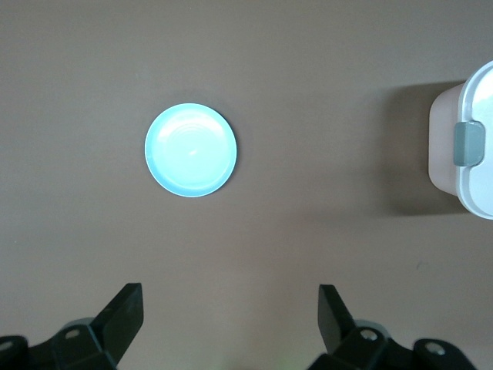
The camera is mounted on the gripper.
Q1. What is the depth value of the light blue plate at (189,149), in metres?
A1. 0.603 metres.

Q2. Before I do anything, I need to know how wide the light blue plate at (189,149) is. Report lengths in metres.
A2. 0.184 metres.

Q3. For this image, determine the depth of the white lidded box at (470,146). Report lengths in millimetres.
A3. 429 millimetres.

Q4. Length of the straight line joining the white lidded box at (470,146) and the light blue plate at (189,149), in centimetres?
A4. 47.3 centimetres.

